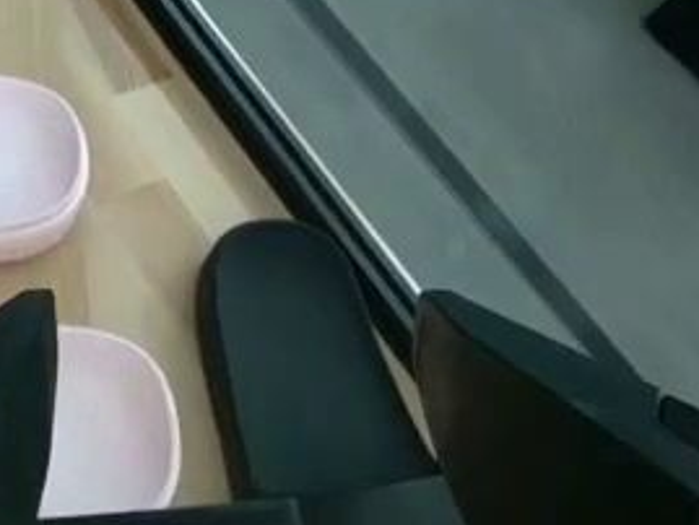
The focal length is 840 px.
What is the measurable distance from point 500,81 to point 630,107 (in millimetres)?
417

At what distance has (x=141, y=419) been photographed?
0.279 meters

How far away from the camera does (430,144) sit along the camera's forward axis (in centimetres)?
191.8

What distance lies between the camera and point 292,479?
34.8cm

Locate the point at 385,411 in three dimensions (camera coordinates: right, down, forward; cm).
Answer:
(1.3, 6.4, 38.6)

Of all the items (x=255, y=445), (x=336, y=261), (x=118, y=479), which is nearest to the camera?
(x=118, y=479)

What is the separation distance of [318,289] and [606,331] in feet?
5.215

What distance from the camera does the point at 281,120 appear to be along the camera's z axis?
46.7 cm

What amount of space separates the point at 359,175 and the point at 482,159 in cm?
35.1

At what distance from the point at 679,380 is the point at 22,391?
1985mm

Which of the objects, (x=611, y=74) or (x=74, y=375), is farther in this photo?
(x=611, y=74)

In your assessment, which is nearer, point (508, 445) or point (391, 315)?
point (508, 445)

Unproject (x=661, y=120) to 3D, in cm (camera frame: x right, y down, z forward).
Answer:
(80.5, -38.2, 241.7)

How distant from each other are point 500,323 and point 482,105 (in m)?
2.038

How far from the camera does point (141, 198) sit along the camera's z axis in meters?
0.412

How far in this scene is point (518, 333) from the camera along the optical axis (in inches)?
3.76

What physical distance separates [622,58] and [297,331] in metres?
2.312

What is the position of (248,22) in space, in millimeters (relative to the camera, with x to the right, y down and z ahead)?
(-222, -528, 1824)

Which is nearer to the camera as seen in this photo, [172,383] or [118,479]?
[118,479]

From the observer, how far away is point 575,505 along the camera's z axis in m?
0.080

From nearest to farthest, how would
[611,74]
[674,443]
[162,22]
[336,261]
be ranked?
[674,443], [336,261], [162,22], [611,74]

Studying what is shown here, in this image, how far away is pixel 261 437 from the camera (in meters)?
0.351

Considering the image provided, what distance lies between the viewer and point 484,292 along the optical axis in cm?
177.4
